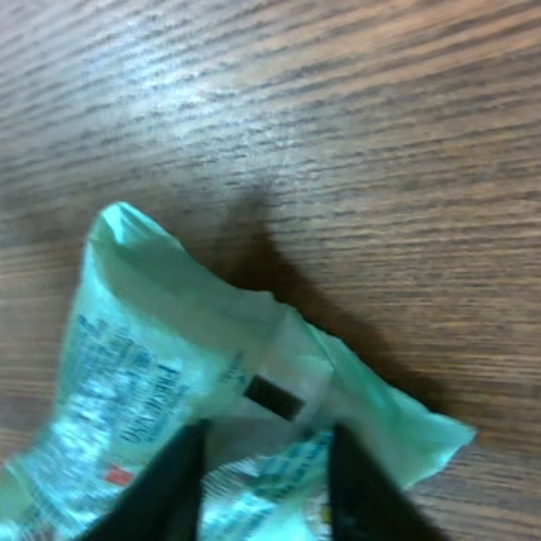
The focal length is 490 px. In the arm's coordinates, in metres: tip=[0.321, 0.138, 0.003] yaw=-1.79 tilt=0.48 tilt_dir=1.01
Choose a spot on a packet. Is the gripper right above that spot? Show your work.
Packet: at (187, 350)
Spot straight below the gripper: (266, 448)
Gap right in the picture ~ -0.012 m
Gap up in the picture ~ 0.021 m
Picture right, in the arm's axes = (cos(yaw), sin(yaw)) = (cos(-1.79), sin(-1.79)) = (-0.217, -0.976)
Picture up, in the arm's axes = (-sin(yaw), cos(yaw)) = (0.976, -0.217)
Move = gap right * picture right + gap up * picture up = -0.012 * (-0.217, -0.976) + 0.021 * (0.976, -0.217) = (0.023, 0.007) m
Goal = tip + move = (0.321, 0.138) + (0.023, 0.007) = (0.344, 0.145) m
Distance to move = sqrt(0.023**2 + 0.007**2) = 0.024 m
Lined up (within 0.02 m)? 0.024 >= 0.02, so no
